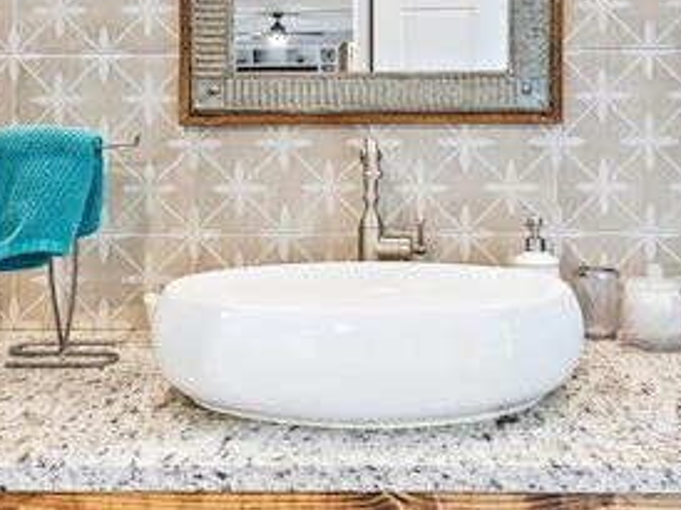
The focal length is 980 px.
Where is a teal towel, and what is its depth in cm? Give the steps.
Location: (38, 192)
Edge pixels: (8, 269), (63, 128)
Size in the image = √((63 − 8)² + (269 − 128)²) = 151 px
Real size ≈ 22.1 cm
Distance = focal length × real size ÷ size in the image = 980 × 22.1 ÷ 151 = 143.4 cm
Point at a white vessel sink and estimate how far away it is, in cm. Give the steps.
Location: (369, 342)
Edge pixels: (155, 342), (582, 342)
Size in the image = 582 − 155 = 427 px
Real size ≈ 49.2 cm
Distance = focal length × real size ÷ size in the image = 980 × 49.2 ÷ 427 = 112.9 cm
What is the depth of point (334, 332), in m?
1.112
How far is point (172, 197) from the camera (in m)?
1.646
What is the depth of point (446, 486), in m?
1.064
